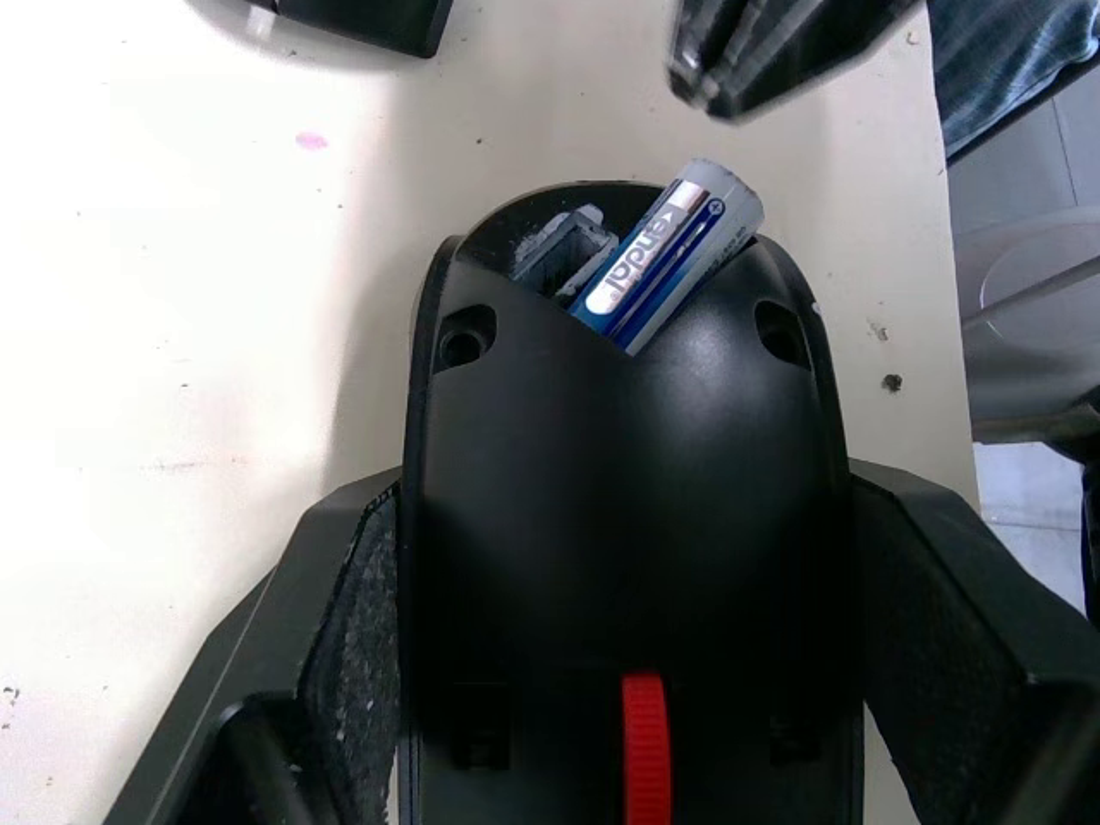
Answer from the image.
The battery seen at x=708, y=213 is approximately 1.1 centimetres in width.
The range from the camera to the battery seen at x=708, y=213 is 8.7 centimetres.
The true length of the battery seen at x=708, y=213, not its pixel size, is 2.7 centimetres.
